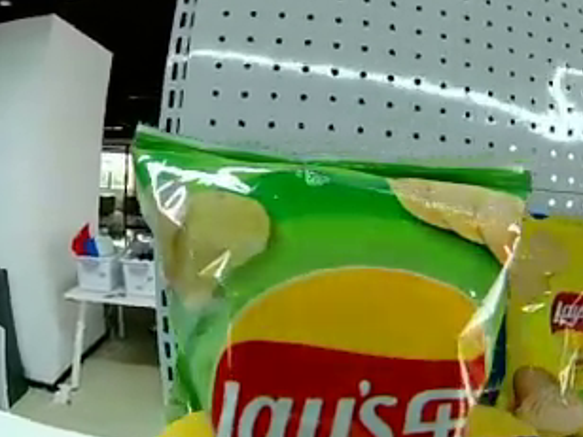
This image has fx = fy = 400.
Looking at this photo, would you say the surface at x=116, y=260 is nearer to the camera than the surface at x=449, y=91? True or false?
Answer:
false
Tell me the distance from the viewpoint to the surface at x=80, y=260.
Answer:
around 229.3 cm
The surface at x=332, y=12 nearer to the lens than the surface at x=120, y=426? True or false?
Answer:
true
The surface at x=561, y=118 is how far from the camera?
Answer:
around 32.8 cm
What is the depth value of the surface at x=434, y=106?
Answer:
around 32.7 cm
Measure the straight-line distance from the surface at x=449, y=91 to the surface at x=120, y=426.
Answer:
around 245.0 cm
